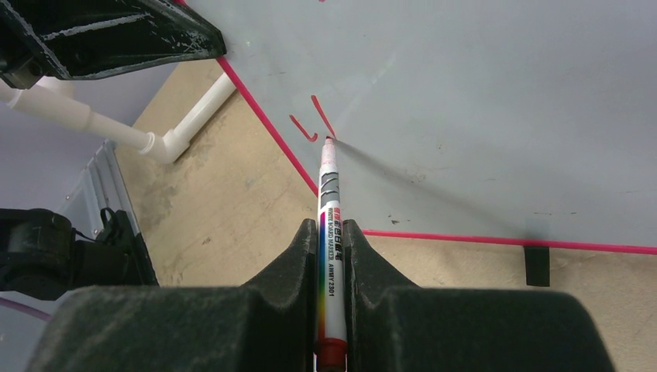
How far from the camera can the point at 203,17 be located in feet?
0.542

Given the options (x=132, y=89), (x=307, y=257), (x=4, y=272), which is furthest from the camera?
(x=132, y=89)

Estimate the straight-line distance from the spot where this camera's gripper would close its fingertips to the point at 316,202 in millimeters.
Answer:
189

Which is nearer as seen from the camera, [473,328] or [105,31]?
[473,328]

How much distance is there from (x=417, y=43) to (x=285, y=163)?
0.838 ft

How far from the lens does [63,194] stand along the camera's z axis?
0.649m

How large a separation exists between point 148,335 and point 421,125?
159 mm

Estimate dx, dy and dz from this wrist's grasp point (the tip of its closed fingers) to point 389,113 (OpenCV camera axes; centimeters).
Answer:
(3.0, -6.6, 2.4)

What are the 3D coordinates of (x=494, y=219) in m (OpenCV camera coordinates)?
(0.099, 0.018, 0.209)

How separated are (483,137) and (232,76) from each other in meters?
0.139

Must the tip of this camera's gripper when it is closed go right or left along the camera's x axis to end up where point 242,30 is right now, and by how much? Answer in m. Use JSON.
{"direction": "left", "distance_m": 0.043}

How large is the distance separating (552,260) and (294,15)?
21.5 cm

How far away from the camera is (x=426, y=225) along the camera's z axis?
24.0cm

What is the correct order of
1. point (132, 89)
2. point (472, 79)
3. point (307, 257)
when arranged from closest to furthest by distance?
point (307, 257), point (472, 79), point (132, 89)

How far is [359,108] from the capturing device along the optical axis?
6.93 inches

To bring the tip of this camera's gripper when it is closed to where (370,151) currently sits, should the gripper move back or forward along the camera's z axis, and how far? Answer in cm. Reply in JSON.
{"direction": "forward", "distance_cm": 5.1}

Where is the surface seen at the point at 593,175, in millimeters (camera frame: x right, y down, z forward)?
(122, -7, 158)

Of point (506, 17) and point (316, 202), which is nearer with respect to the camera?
point (506, 17)

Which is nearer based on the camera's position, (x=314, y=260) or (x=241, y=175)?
(x=314, y=260)

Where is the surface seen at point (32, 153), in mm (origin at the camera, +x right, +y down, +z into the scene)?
(-528, -66, 581)

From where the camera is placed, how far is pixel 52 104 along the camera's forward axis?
360 millimetres

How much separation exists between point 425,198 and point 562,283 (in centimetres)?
10.3

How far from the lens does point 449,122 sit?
6.43 inches

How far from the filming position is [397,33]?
0.138 m

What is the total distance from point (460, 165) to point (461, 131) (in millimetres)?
25

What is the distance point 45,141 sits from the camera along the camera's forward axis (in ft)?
1.906

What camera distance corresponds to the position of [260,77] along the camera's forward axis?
184 mm
